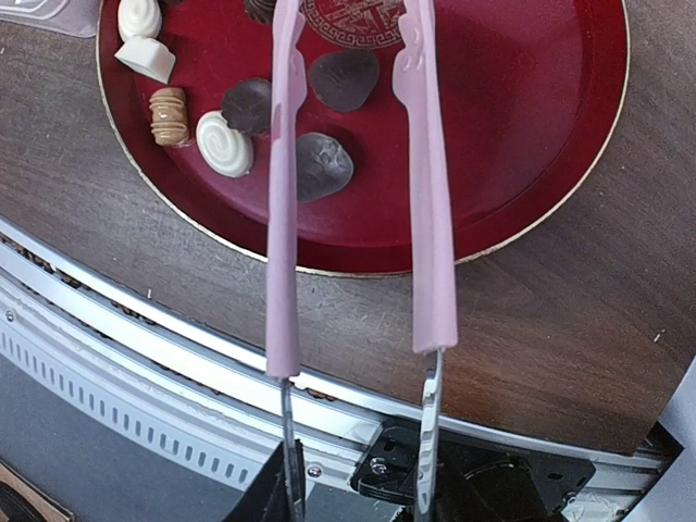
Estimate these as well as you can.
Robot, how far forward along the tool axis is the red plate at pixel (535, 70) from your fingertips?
13.8 cm.
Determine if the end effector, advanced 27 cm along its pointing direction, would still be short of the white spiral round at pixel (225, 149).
No.
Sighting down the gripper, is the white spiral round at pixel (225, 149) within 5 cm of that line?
No.
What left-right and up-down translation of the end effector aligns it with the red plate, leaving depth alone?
Right by 10.1 cm; up by 11.5 cm.
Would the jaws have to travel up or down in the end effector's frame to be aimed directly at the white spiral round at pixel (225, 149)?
Up.
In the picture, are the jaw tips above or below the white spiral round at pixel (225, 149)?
Below.
